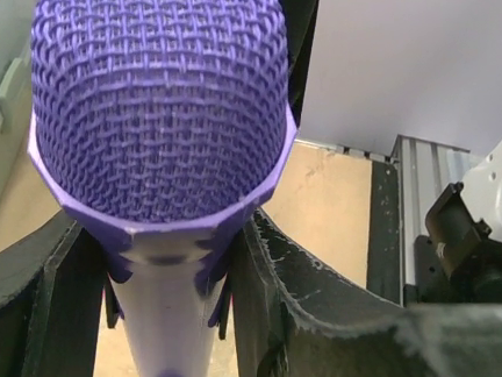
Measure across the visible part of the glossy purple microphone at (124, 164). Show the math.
True size ≈ 4.5 cm
Endpoints: (35, 164), (284, 164)
Size in the image = 284 − 35 = 249 px
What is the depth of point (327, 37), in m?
0.69
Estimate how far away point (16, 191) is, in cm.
61.9
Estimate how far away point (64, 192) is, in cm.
8.7
